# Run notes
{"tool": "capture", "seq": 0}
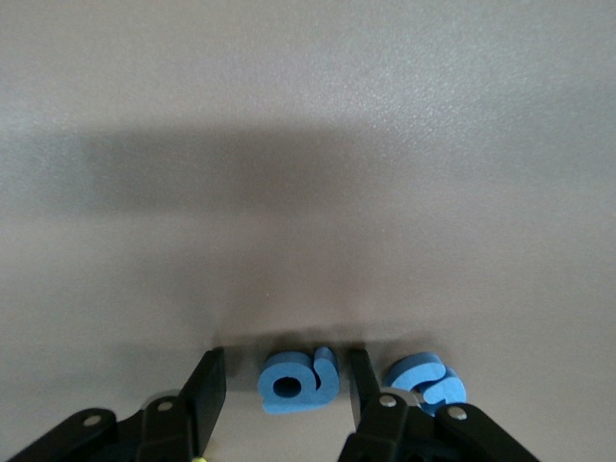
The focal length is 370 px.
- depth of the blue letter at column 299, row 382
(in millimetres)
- approximately 153 mm
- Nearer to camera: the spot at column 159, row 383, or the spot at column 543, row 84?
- the spot at column 543, row 84
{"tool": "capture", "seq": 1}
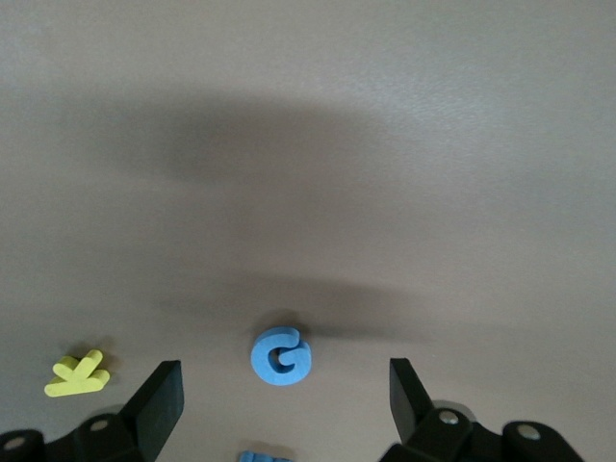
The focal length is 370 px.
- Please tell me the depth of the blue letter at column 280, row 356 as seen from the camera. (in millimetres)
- approximately 196 mm
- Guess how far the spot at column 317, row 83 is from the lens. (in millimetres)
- approximately 165 mm
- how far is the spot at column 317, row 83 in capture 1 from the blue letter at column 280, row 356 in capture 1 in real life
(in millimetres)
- approximately 136 mm
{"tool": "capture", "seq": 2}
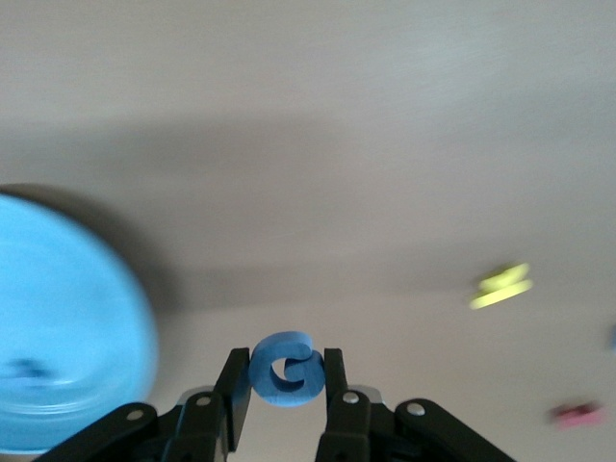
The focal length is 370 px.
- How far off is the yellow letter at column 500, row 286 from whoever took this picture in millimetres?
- approximately 258 mm
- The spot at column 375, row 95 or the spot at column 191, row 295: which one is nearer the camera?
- the spot at column 375, row 95
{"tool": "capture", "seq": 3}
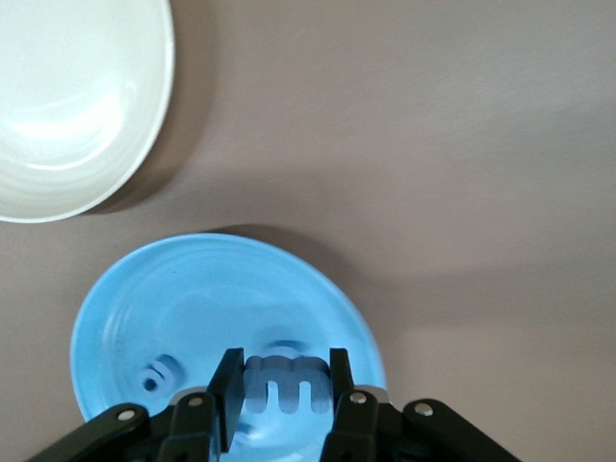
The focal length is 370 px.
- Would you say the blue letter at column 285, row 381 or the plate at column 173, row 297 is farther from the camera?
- the plate
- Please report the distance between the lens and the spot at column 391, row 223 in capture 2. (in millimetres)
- approximately 251 mm
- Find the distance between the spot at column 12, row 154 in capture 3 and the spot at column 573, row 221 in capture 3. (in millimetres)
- approximately 345 mm
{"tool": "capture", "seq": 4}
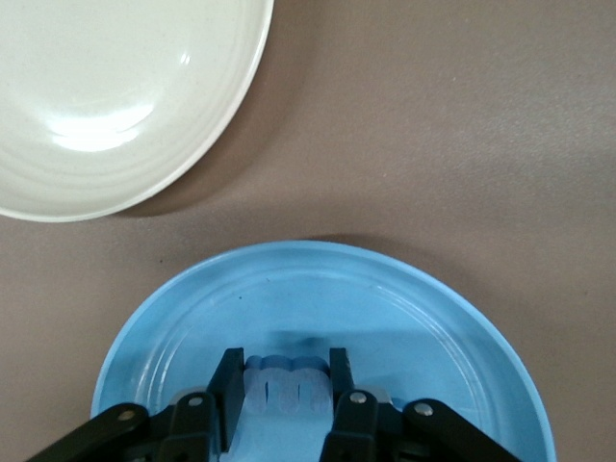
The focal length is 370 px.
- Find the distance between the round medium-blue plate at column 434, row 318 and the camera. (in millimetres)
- approximately 159 mm
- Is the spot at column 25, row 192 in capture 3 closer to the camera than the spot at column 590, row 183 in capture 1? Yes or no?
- no
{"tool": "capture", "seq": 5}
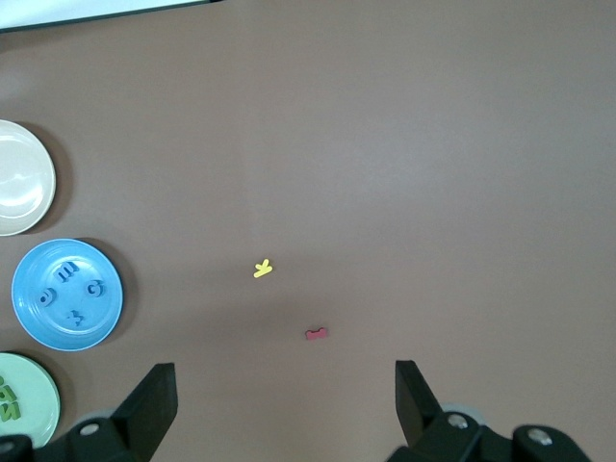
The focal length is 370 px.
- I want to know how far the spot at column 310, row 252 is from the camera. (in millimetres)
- approximately 636 mm
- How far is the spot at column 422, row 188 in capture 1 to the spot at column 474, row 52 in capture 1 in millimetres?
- approximately 61 mm
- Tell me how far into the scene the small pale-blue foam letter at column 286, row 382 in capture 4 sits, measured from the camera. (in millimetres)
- approximately 147 mm
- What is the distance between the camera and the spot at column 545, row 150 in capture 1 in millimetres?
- approximately 168 mm
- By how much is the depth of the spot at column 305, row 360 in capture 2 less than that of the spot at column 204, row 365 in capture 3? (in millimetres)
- 104 mm
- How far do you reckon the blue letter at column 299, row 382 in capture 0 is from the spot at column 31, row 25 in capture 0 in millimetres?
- approximately 161 mm
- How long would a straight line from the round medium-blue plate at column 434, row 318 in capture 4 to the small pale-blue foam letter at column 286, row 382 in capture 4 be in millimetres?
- approximately 68 mm
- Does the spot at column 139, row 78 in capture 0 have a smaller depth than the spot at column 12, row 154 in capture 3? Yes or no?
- yes
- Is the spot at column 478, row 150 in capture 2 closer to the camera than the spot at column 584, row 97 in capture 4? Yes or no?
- no
